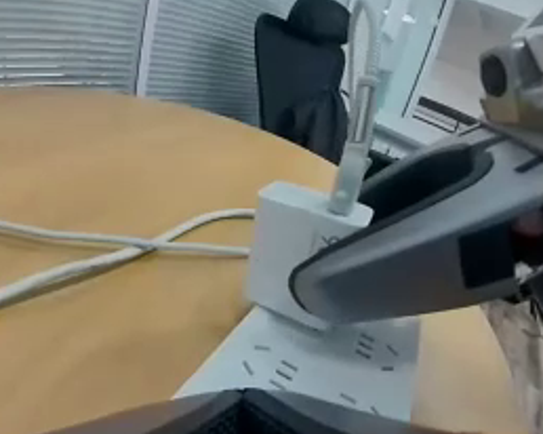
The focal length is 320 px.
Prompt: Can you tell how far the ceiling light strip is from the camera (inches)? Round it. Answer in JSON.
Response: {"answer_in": null}

Prompt: What depth does the camera see the spot at (34, 228) at (inches)? Round it. Answer in JSON.
Response: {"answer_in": 7}

